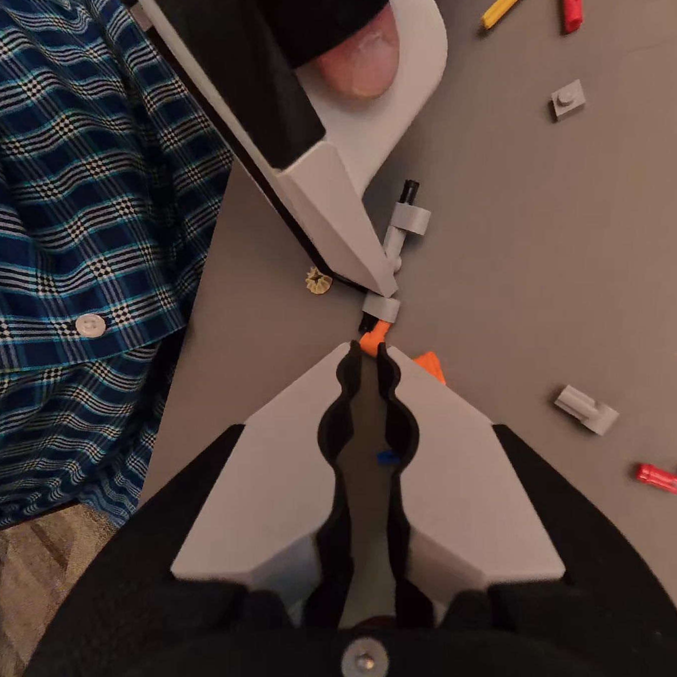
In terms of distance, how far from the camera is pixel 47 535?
171.7cm

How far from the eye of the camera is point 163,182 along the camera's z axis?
9.73 inches

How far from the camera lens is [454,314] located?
0.142 m

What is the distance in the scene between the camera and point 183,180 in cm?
24.7

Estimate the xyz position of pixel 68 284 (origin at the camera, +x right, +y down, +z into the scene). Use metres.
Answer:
(-0.107, -0.019, 0.177)

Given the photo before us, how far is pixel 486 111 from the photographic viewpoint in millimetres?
146

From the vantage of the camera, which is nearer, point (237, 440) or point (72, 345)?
point (237, 440)

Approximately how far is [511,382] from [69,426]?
0.210 metres

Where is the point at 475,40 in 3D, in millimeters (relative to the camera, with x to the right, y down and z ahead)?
(50, -102, 152)

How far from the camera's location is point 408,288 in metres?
0.153

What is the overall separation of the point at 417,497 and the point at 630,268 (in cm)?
9.6

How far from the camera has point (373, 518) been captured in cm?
14.8

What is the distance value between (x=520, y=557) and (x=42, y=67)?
252mm

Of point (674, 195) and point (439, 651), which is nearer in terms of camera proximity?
point (439, 651)

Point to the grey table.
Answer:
(618,217)

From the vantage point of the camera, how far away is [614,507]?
106 millimetres

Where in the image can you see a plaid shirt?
[20,217]

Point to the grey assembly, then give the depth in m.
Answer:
[405,222], 0.148 m

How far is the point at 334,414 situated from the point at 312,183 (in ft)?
0.184
